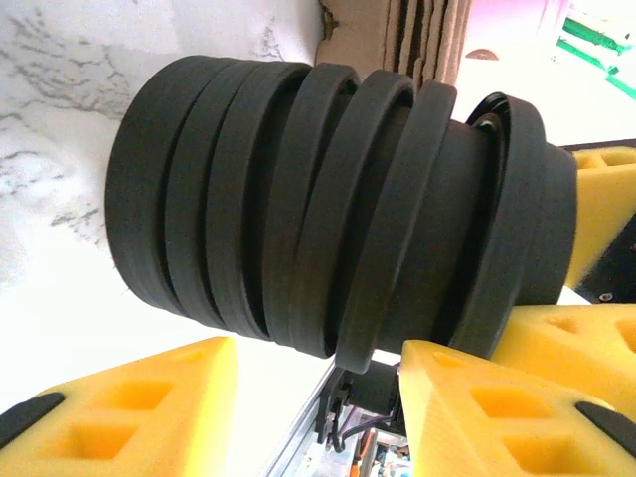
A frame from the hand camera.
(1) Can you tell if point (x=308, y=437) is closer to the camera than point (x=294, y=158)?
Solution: No.
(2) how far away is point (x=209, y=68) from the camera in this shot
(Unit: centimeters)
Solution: 10.7
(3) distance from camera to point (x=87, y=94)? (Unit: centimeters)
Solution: 9.0
